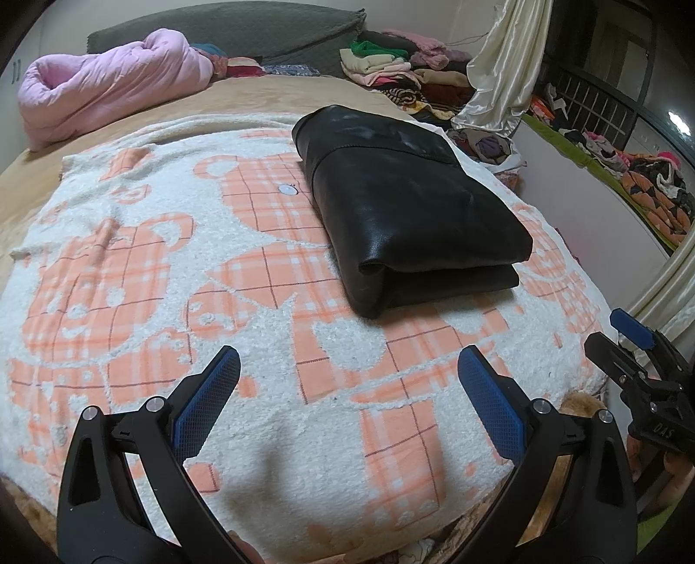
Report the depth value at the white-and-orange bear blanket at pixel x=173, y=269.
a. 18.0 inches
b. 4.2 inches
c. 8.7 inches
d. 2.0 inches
c. 8.7 inches

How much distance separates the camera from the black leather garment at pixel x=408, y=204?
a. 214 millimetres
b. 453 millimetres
a. 214 millimetres

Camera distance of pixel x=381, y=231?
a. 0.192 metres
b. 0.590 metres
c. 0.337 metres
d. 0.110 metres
a. 0.192 metres

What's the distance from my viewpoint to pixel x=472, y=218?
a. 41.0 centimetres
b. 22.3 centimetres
b. 22.3 centimetres

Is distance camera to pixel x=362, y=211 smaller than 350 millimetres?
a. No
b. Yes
b. Yes

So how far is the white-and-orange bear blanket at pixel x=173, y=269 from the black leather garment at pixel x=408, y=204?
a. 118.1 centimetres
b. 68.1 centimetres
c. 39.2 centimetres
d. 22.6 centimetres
d. 22.6 centimetres

